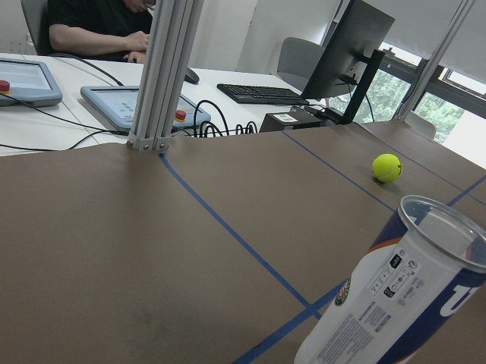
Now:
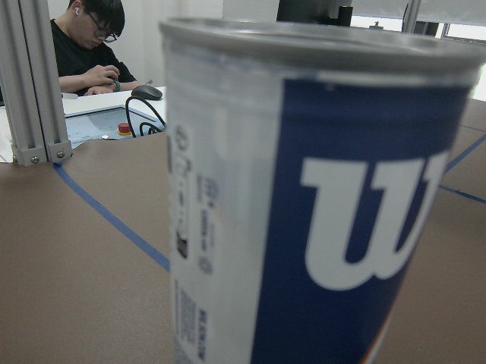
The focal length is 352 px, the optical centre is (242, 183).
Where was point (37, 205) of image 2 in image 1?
[157, 188]
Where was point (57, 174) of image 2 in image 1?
[162, 163]
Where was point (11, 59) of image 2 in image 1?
[158, 74]
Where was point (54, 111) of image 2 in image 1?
[169, 114]
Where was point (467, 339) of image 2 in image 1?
[431, 341]
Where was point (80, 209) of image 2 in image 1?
[188, 199]
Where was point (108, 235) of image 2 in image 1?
[214, 225]
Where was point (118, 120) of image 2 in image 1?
hidden
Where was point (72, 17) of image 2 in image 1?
out of view
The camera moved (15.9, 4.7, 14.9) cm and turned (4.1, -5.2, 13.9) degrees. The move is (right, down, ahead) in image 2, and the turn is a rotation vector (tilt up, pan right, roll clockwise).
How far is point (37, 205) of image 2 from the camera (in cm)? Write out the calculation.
Match in image 1: (157, 188)
Lens distortion: small
Without the rotation = (157, 188) rotated by (-4.1, 5.2, -13.9) degrees = (196, 229)
Shift in x = 196 - 37 = 159 px
Pixels from centre = 196 - 242 = -46 px
Depth = (focal length * move right - pixels from centre * move ahead) / shift = (352 * 15.9 - (-46) * 14.9) / 159 = (5596.8 - (-685.4)) / 159 = 6282.2 / 159 = 39.5 cm
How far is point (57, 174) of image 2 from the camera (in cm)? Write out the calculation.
Match in image 1: (162, 163)
Lens distortion: small
Without the rotation = (162, 163) rotated by (-4.1, 5.2, -13.9) degrees = (195, 204)
Shift in x = 195 - 57 = 138 px
Pixels from centre = 195 - 242 = -47 px
Depth = (focal length * move right - pixels from centre * move ahead) / shift = (352 * 15.9 - (-47) * 14.9) / 138 = (5596.8 - (-700.3)) / 138 = 6297.1 / 138 = 45.6 cm
